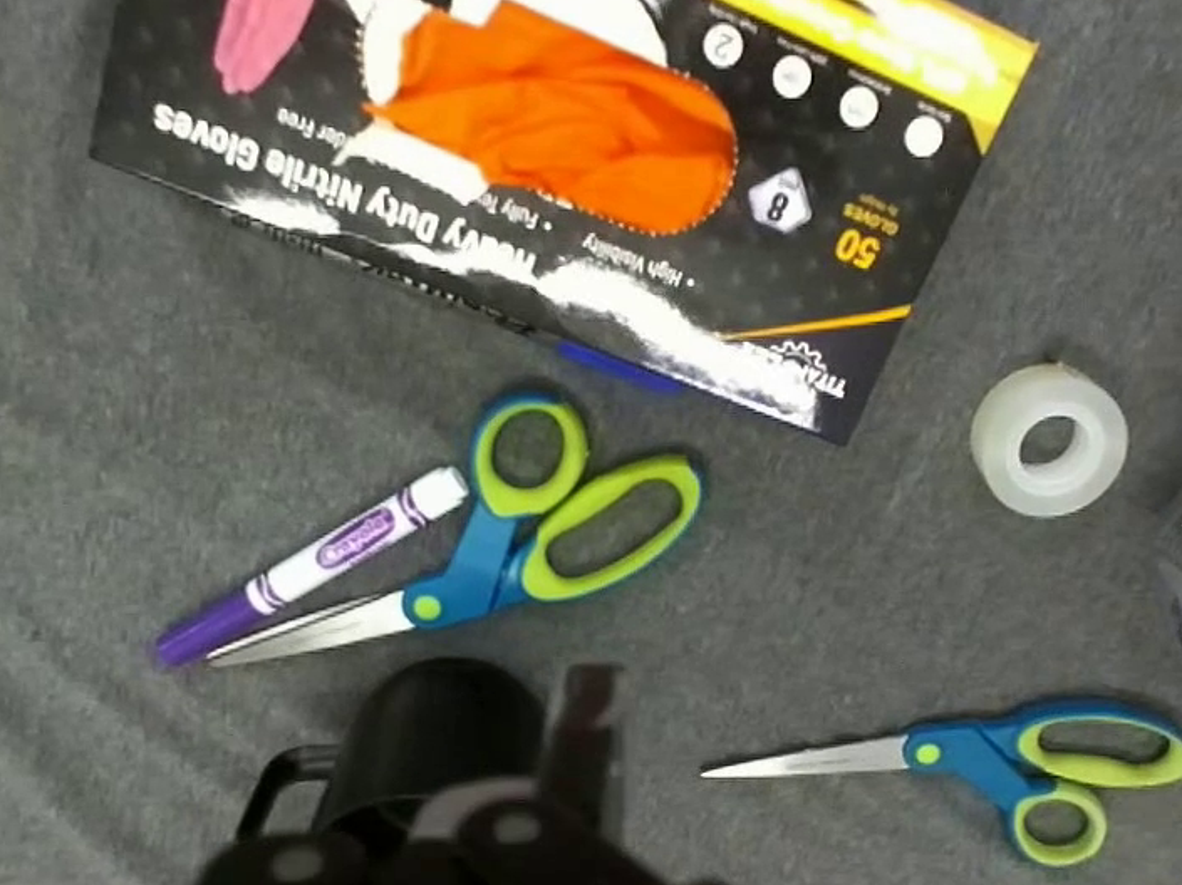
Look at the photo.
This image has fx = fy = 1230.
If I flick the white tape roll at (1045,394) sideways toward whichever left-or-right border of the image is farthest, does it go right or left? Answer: left
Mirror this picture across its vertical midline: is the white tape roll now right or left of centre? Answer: left
